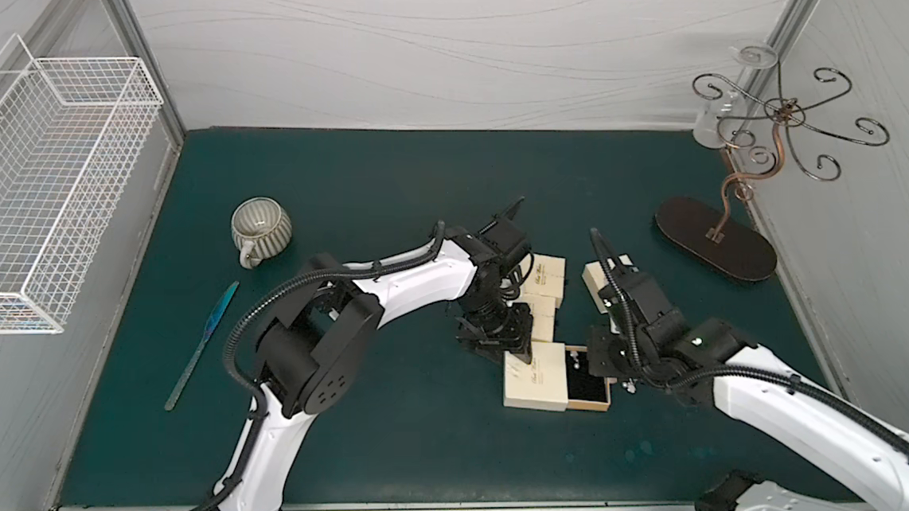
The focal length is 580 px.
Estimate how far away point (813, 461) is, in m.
0.509
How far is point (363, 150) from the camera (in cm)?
124.8
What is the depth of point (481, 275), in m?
0.710
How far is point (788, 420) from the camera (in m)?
0.513
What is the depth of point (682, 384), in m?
0.587
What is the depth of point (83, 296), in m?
0.636
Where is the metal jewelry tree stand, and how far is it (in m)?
(764, 117), 0.824 m
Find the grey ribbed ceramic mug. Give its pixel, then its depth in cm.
(261, 224), 107.4 cm
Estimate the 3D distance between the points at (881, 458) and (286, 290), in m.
0.492
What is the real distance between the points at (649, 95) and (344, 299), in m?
0.884
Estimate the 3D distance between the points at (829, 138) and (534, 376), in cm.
53.3
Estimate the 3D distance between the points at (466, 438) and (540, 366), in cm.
15.3
